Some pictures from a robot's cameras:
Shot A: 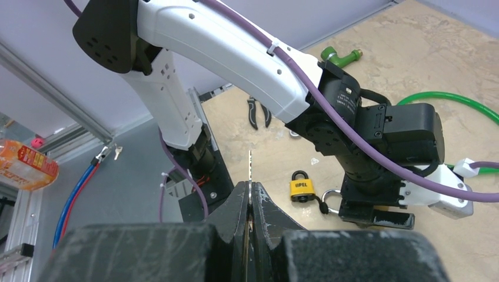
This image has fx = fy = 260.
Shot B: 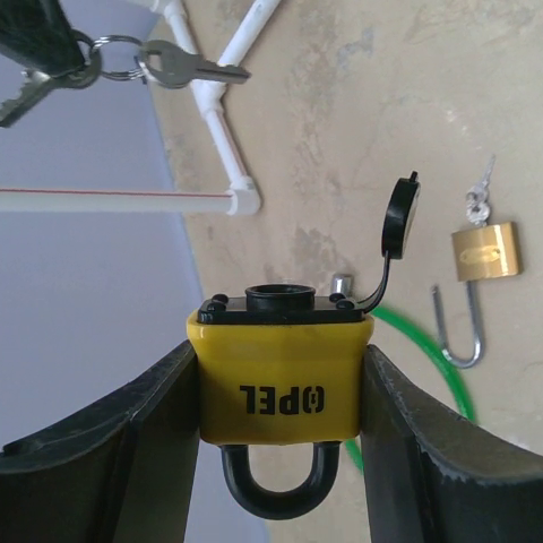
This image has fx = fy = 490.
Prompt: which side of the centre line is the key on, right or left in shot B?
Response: left

